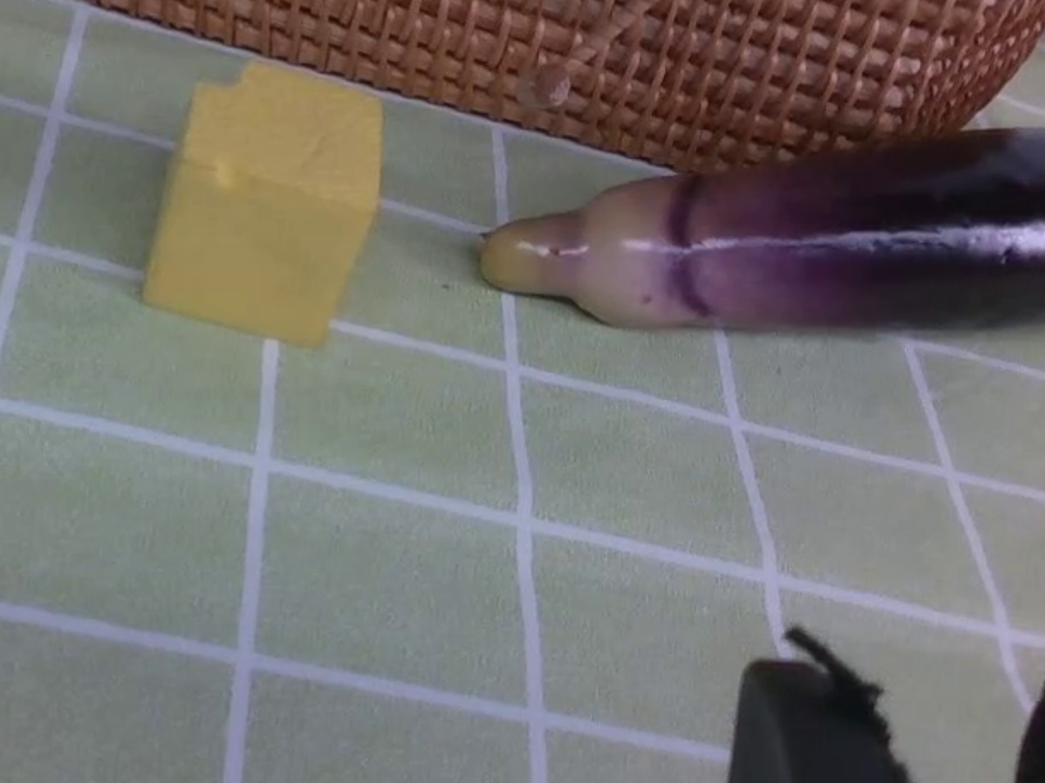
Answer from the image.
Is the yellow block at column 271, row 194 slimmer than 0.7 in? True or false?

False.

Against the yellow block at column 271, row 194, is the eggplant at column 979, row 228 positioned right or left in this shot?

Right.

